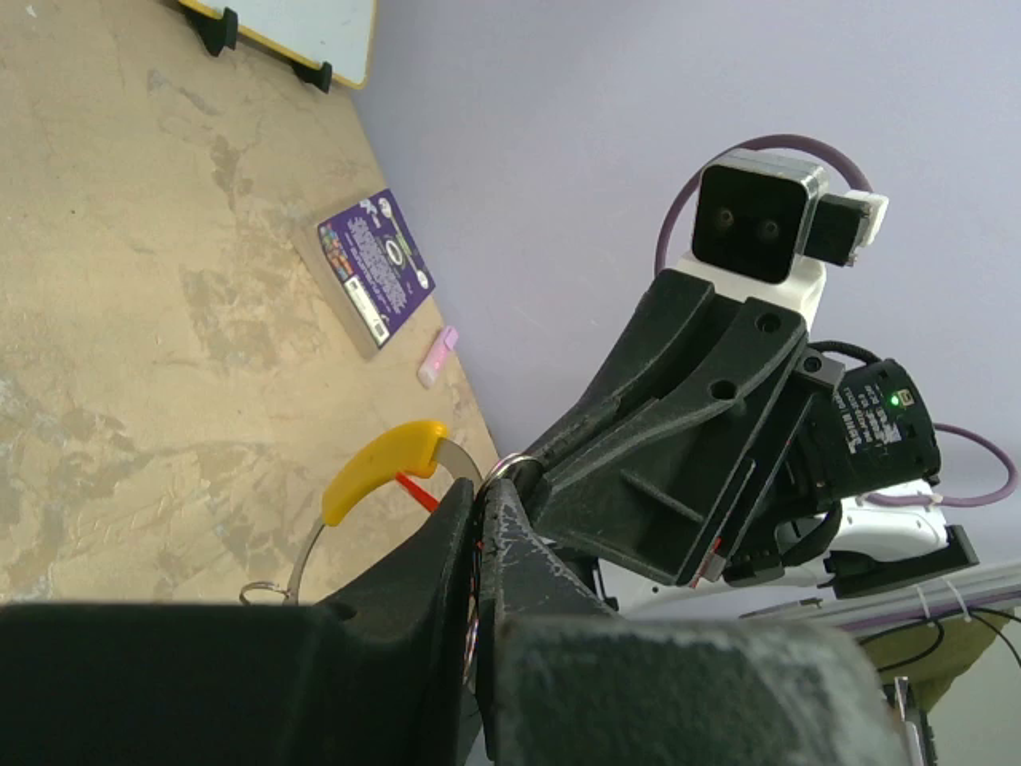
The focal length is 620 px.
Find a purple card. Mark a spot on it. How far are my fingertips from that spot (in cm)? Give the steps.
Where the fingertips would meet: at (484, 493), depth ≈ 14.8 cm
Purple card: at (370, 251), depth ≈ 64.4 cm
Forward = object depth − fingertip depth = 64.4 − 14.8 = 49.6 cm
Right of the fingertips ≈ -14.5 cm
Down from the fingertips ≈ -16.7 cm
Straight-line distance = √(forward² + right² + down²) = √(49.6² + (-14.5)² + (-16.7)²) = 54.3 cm
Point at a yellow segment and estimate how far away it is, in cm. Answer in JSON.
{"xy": [406, 450], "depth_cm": 18.5}
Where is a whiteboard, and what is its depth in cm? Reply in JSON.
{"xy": [313, 32], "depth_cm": 64.4}
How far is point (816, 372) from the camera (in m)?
0.216
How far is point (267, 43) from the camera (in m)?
0.593
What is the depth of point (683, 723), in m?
0.029
